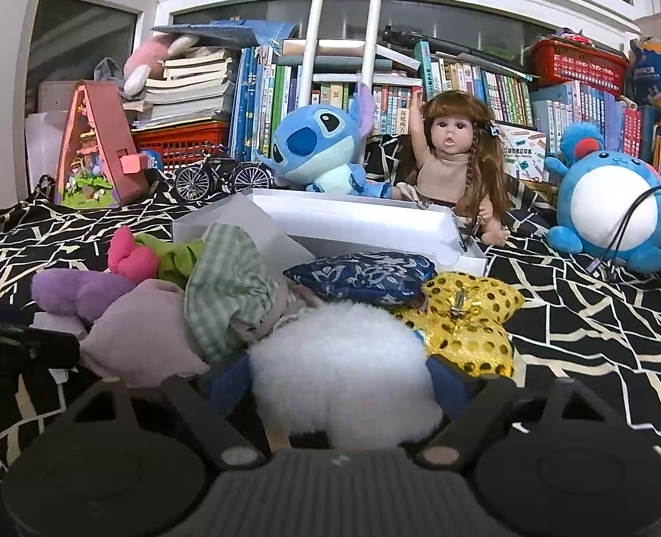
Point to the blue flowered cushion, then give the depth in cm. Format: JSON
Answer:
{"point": [363, 274], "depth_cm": 18}
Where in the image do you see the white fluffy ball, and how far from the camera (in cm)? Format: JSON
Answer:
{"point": [340, 367], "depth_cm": 14}
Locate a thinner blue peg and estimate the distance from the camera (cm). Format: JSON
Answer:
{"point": null, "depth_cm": null}
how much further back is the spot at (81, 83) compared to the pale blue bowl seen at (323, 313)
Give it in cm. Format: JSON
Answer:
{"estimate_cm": null}
